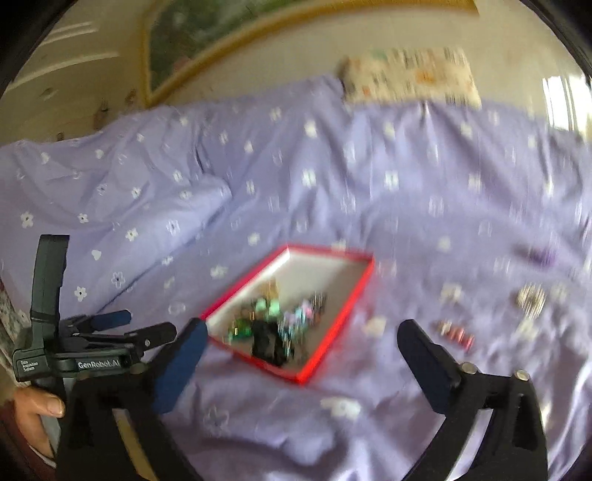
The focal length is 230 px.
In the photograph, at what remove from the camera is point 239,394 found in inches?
8.32

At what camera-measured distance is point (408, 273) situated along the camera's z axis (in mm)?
386

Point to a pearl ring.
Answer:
(531, 297)

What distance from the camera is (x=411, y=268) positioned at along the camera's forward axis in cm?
39.2

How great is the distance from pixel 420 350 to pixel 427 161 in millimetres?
609

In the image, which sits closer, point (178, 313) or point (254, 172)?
point (178, 313)

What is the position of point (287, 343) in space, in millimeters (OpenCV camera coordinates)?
(-18, 119, 284)

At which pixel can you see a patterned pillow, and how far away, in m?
(407, 75), 0.497 m

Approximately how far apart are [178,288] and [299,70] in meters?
0.919

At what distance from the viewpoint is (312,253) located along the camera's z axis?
0.507 m

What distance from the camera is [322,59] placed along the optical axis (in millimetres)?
663

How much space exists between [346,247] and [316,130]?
364mm

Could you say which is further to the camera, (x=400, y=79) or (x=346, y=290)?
(x=400, y=79)

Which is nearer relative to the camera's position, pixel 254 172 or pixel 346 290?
pixel 346 290

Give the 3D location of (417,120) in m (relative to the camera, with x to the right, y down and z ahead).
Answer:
(0.338, -0.386, 0.513)

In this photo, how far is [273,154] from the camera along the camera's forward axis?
0.685m

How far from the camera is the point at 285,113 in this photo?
62.8 cm

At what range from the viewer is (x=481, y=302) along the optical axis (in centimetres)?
26.5

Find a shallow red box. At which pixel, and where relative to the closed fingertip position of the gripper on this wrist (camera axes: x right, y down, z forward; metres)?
(333, 332), offset (0.042, 0.067, 0.157)

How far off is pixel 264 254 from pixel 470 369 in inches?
20.59
